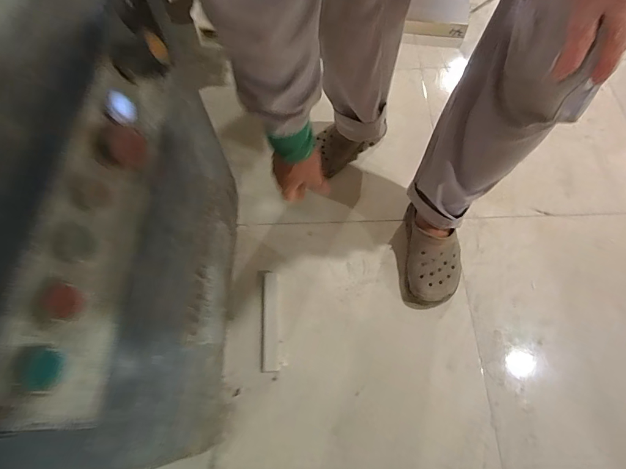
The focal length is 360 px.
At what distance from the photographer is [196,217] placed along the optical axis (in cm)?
46.1

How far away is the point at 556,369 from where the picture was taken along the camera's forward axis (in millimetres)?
690

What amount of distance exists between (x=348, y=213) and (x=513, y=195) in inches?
15.62

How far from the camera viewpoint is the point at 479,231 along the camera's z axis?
2.687 ft

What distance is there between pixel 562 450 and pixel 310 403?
0.452 metres

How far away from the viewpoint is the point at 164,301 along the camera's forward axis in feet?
1.216

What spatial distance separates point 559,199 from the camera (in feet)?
2.789

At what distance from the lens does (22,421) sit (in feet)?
0.744

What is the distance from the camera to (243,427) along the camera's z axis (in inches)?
26.00

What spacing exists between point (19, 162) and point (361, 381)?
639 millimetres

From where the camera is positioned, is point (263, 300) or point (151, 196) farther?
point (263, 300)

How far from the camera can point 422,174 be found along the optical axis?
0.682 meters

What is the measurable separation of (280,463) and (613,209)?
3.013ft

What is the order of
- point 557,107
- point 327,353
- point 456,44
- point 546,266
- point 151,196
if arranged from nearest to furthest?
point 151,196
point 557,107
point 327,353
point 546,266
point 456,44

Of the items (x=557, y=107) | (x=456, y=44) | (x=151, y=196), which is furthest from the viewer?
(x=456, y=44)

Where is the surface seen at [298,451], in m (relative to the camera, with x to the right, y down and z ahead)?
(-0.026, 0.390, 0.647)

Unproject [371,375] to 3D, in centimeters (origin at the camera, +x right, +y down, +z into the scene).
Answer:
(11.5, 27.5, 70.1)

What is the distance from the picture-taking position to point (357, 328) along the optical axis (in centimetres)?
73.8

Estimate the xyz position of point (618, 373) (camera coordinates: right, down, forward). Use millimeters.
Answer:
(593, 270, 700)

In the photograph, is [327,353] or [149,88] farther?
[327,353]

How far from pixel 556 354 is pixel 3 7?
35.61 inches

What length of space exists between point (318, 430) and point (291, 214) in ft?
1.466

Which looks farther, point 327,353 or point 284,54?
point 327,353
